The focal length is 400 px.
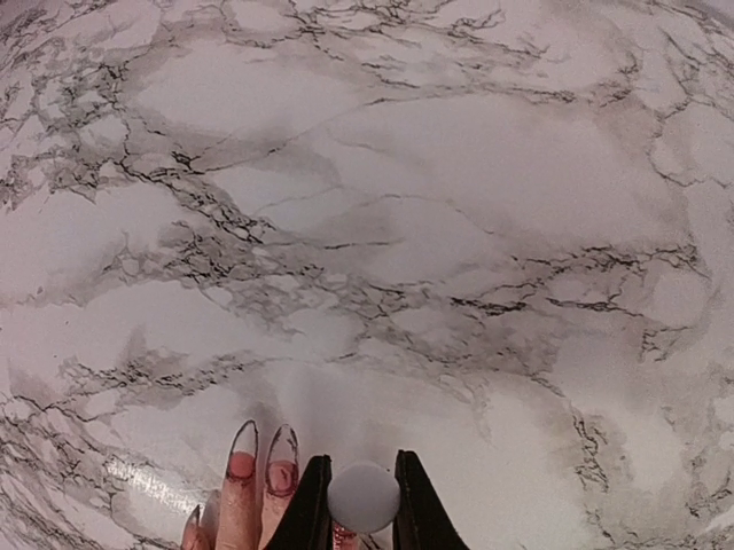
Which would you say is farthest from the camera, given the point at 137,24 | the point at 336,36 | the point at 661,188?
the point at 137,24

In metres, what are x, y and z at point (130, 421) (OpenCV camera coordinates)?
(-0.113, 0.074, 0.166)

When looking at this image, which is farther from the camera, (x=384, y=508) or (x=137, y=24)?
(x=137, y=24)

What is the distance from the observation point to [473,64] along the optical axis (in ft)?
0.54

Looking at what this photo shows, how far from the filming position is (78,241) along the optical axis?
182 mm

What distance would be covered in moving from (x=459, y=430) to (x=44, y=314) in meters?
0.23

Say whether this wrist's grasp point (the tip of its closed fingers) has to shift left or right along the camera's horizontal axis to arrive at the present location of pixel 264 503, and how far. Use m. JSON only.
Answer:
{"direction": "left", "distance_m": 0.036}

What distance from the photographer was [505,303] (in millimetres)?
150

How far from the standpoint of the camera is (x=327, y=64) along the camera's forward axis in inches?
6.82

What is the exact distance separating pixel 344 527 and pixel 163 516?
156mm

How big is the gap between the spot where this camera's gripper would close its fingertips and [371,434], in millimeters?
59

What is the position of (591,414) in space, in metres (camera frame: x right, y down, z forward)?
(0.098, 0.060, 0.139)

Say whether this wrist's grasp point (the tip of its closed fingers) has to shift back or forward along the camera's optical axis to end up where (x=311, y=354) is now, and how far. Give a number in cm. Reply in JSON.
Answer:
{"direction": "forward", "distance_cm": 6.4}

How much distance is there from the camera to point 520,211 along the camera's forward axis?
15.3cm

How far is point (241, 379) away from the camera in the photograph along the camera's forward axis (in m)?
0.16

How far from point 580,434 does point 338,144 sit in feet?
0.54

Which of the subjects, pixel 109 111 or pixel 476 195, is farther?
pixel 109 111

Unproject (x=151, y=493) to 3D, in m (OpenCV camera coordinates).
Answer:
(-0.104, 0.112, 0.160)

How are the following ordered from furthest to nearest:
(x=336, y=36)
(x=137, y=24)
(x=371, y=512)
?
(x=137, y=24), (x=336, y=36), (x=371, y=512)

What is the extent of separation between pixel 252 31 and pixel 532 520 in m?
0.28

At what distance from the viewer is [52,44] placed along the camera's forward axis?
0.704ft

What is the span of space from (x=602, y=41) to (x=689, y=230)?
0.351 ft

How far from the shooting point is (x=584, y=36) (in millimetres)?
158

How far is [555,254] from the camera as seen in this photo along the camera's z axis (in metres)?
0.15

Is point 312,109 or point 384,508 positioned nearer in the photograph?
point 384,508

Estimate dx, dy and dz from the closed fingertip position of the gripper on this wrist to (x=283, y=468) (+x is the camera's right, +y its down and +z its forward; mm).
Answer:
(-27, 18, 35)

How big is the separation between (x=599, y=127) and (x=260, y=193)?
0.16 meters
